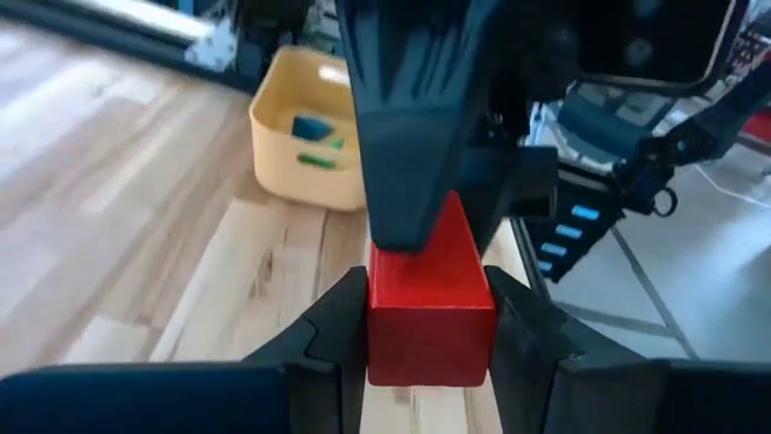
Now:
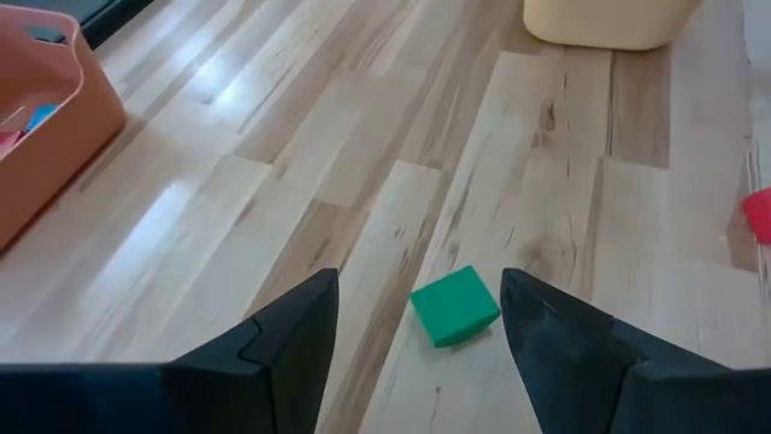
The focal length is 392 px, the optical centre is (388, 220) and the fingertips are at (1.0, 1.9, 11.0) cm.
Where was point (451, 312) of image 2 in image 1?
out of view
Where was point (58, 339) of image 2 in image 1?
out of view
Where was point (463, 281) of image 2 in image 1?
out of view
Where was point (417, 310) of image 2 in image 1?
out of view
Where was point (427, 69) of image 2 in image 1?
[153, 209]
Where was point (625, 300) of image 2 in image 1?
out of view
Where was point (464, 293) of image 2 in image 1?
out of view
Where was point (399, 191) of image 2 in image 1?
[92, 354]
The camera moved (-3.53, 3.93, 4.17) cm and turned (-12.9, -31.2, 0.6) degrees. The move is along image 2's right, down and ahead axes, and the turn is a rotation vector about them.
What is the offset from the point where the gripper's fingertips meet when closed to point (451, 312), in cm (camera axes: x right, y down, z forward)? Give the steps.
Match in image 1: out of view, so can't triangulate
Estimated depth ≈ 19.8 cm
Right of the camera = (x - centre x) · depth / focal length = (451 - 388) · 19.8 / 392 = 3.2 cm
Down from the camera = (y - centre y) · depth / focal length = (312 - 220) · 19.8 / 392 = 4.6 cm
Offset = (right, down, depth) - fingertips = (3.2, 4.6, 19.8) - (1.0, 1.9, 11.0) = (2.2, 2.7, 8.8) cm
Between the fingers? no
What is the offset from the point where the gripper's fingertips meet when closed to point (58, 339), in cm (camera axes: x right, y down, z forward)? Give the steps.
Match in image 1: out of view, so can't triangulate
Estimated depth ≈ 23.2 cm
Right of the camera ≈ -19.8 cm
Down from the camera ≈ 7.1 cm
Offset = (right, down, depth) - fingertips = (-19.8, 7.1, 23.2) - (1.0, 1.9, 11.0) = (-20.8, 5.2, 12.2) cm
Between the fingers? no
